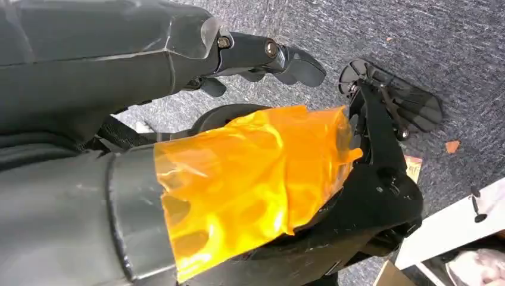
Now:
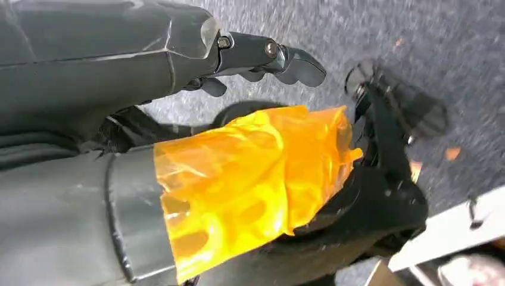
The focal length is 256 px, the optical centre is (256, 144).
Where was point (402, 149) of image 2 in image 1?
[396, 145]
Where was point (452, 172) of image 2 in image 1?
[453, 166]
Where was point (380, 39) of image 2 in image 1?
[370, 35]
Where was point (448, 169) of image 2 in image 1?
[448, 163]
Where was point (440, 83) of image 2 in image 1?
[434, 76]
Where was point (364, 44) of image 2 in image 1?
[355, 42]
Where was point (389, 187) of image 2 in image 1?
[382, 183]
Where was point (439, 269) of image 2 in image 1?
[447, 265]
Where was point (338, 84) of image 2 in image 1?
[332, 84]
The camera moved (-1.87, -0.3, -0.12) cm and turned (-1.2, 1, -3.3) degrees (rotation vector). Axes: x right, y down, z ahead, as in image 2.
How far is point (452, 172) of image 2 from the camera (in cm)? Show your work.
Match in image 1: (453, 166)
Lens distortion: small
With the camera's turn undone = (453, 166) rotated by (1.2, -1, 3.3) degrees = (444, 171)
Parallax in x = 444 - 452 = -8 px, too small to triangulate
Depth by eye ≈ 55.6 cm
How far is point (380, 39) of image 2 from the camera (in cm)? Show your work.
Match in image 1: (370, 35)
Lens distortion: small
With the camera's turn undone = (370, 35) rotated by (1.2, -1, 3.3) degrees = (372, 36)
Parallax in x = 372 - 380 = -8 px, too small to triangulate
Depth by eye ≈ 56.5 cm
